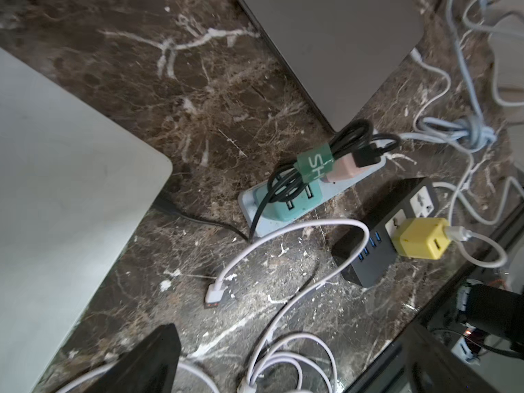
[request] remaining gripper advance to the flat connector near (214, 297) in centimeters? A rough figure will do.
[reply] About 9 centimetres
[request] how far forward along the approach axis is the black power strip near (365, 261) relative to the finger tips
(in centimeters) A rough figure will do.
[reply] About 14 centimetres
[request] Sighting down the gripper, is the flat connector near (214, 297) within 4 centimetres of that line? (yes/no)
[reply] No
